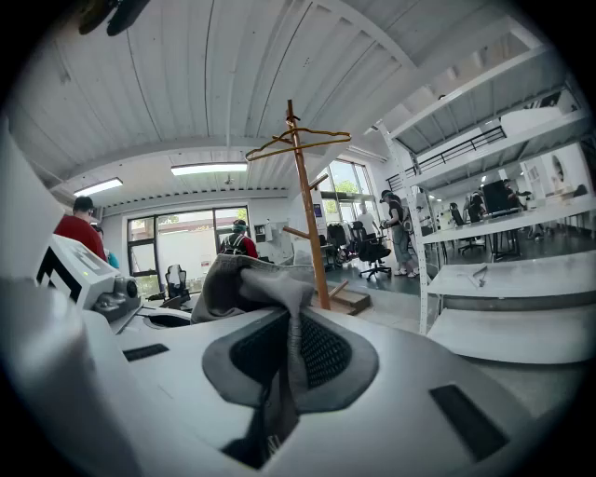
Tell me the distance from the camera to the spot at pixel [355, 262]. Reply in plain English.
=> 4.29 meters, roughly.
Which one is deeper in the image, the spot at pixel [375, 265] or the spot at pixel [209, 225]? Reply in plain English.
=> The spot at pixel [209, 225] is further away.
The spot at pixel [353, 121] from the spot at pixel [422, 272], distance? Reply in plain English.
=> Looks like 2.16 meters.
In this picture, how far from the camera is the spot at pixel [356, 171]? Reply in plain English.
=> 5.79 meters from the camera.
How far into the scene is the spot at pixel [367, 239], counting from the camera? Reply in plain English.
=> It's about 2.59 meters away.
